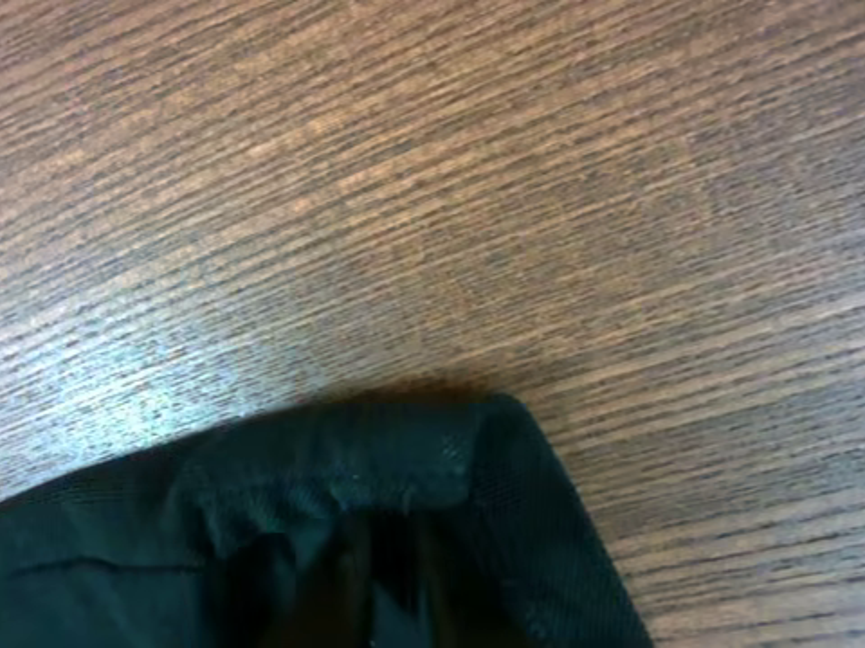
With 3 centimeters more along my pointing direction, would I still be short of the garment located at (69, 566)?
no
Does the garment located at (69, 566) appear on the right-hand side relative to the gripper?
no
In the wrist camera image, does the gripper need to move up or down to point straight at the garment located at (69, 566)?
down
